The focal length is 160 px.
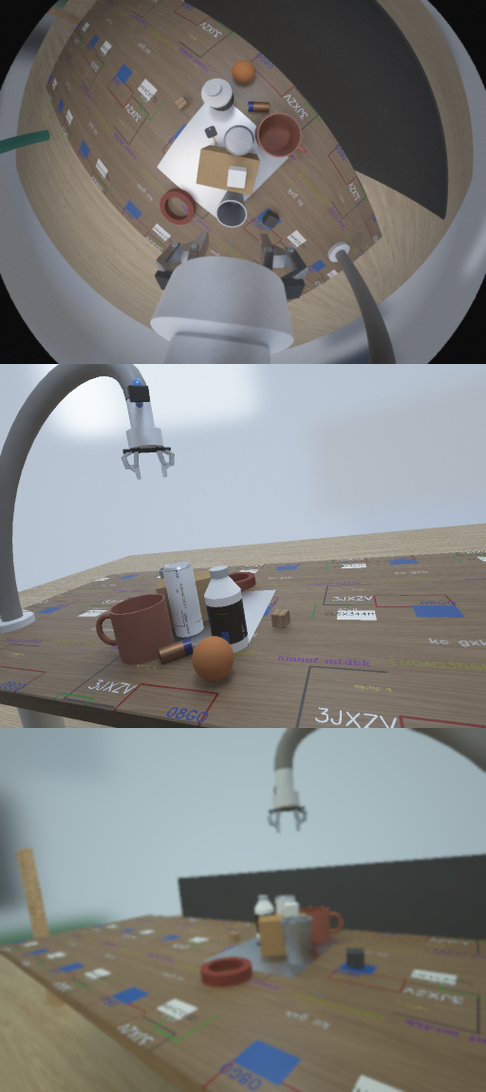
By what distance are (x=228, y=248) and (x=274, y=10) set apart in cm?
89.0

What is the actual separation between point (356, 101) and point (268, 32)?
1.662ft

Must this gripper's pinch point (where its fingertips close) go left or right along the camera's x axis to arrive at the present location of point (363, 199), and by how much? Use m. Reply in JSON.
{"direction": "right", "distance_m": 0.420}

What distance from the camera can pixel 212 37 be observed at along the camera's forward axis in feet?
0.995

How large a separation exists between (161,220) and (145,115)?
1.096 feet

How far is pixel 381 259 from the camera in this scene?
1.402m

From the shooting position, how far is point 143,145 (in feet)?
1.310

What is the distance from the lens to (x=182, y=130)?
0.387 m

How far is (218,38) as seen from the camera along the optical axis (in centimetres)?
30.4

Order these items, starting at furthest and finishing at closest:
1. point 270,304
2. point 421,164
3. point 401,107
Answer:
1. point 421,164
2. point 401,107
3. point 270,304

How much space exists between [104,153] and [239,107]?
477 millimetres

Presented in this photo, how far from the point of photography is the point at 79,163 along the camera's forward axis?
1.052 metres

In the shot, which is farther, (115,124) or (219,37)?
(115,124)

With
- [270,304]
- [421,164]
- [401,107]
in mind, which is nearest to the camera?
[270,304]

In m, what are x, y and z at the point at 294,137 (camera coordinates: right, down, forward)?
(0.117, -0.100, 0.343)

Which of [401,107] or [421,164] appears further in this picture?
[421,164]

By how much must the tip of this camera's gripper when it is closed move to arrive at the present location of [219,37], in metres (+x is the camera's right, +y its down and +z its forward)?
(-0.056, -0.432, 0.176)

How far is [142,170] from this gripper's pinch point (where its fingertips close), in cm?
42.5

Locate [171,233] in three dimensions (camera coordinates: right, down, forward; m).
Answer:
(-0.244, 0.178, 0.491)

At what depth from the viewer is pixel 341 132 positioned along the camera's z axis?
78.1cm

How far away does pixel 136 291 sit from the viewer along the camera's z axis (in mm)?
1660

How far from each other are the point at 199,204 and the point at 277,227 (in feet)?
0.799

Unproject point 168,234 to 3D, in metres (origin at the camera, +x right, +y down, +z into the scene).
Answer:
(-0.259, 0.182, 0.493)

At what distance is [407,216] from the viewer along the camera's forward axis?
1.199 m

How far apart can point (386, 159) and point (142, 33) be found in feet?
3.516

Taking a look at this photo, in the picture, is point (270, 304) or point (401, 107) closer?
point (270, 304)

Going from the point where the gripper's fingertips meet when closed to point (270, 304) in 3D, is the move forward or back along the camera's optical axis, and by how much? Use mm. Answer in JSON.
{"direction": "back", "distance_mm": 81}
